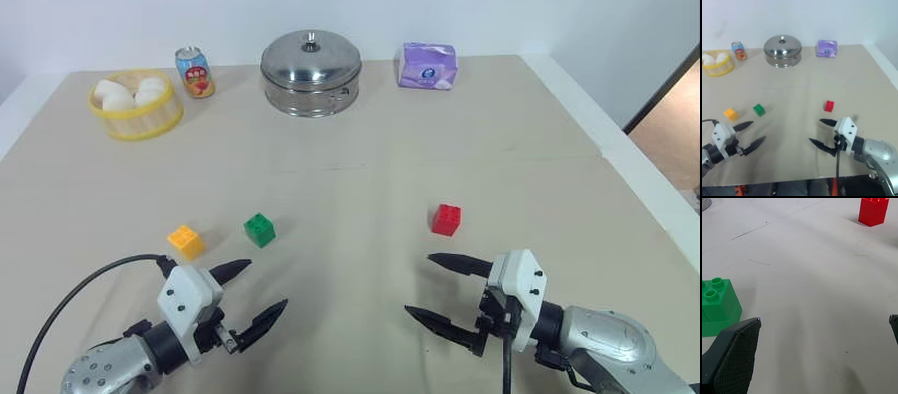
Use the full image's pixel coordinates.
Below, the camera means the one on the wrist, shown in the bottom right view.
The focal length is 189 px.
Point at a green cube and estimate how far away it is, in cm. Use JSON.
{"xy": [710, 306], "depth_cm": 13.6}
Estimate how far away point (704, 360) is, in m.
0.06
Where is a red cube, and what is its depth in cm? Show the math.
Location: (873, 210)
Endpoints: (860, 209), (885, 213)
Span in the image = sqrt((885 - 860)**2 + (213 - 209)**2) = 25 px
Actual span ~ 3.9 cm
Distance from the camera = focal length * actual span / span in the image = 189 * 3.9 / 25 = 29.5 cm
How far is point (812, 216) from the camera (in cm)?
32.9
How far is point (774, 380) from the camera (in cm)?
12.7
